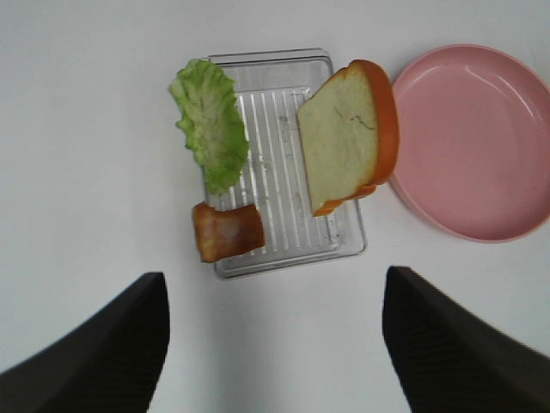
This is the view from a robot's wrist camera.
Prompt: What tool-frame translation puts the tip on the lettuce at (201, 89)?
a) 2.3 inches to the right; 0.8 inches down; 10.9 inches forward
b) 2.3 inches to the left; 0.8 inches up; 10.9 inches forward
c) 2.3 inches to the left; 0.8 inches down; 10.9 inches forward
d) 2.3 inches to the right; 0.8 inches up; 10.9 inches forward
Response: b

Prompt: Do we move right or left to line up with the bacon strip?
a) left
b) right
Response: a

Prompt: In the direction the fingers point, how far is the bacon strip ahead of the jaws?
a) 33.7 inches
b) 9.8 inches
c) 18.2 inches
Response: b

